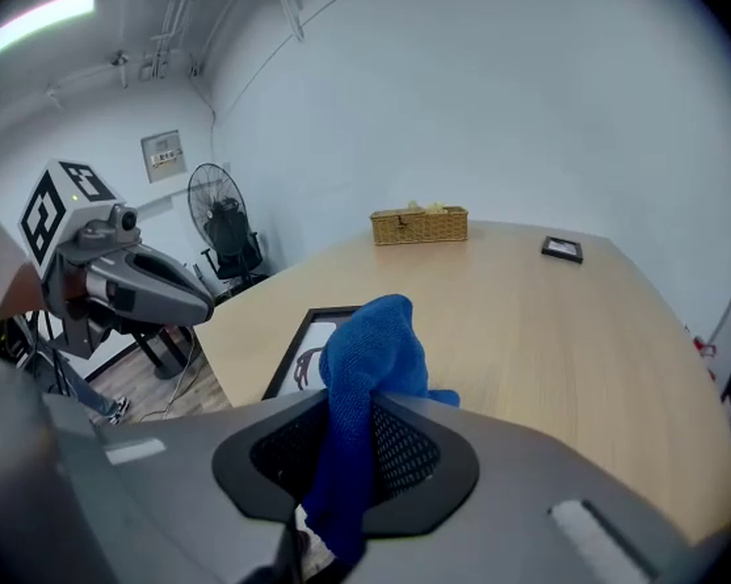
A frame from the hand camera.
Query: How far apart, point to point, are the spot at column 278, row 320 and the spot at column 250, row 172? I need it in meters. Return JSON.
Result: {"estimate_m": 2.555}
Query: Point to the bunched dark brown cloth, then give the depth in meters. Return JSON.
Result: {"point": null, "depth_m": null}
Query: Ranking the spot at column 503, row 301 and the cloth @ column 372, row 360 by distance from the camera, which comes out farther? Return JSON.
Result: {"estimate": "spot at column 503, row 301"}
Query: What's nearer the camera in this picture, the spot at column 385, row 113 or the spot at column 232, row 327? Return JSON.
Result: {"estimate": "spot at column 232, row 327"}
